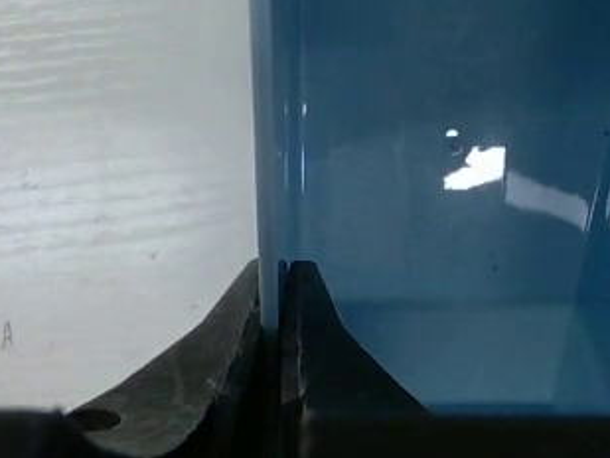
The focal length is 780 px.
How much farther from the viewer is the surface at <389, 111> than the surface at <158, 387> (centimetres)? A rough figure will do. 8 cm
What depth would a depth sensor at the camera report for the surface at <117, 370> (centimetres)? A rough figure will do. 20 cm
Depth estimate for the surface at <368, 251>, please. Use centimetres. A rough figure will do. 18 cm
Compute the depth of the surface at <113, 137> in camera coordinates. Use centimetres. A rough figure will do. 17 cm
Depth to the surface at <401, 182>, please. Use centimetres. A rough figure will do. 17 cm
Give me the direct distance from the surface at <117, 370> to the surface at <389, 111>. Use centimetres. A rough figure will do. 10 cm
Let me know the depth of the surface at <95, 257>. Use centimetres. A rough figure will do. 18 cm
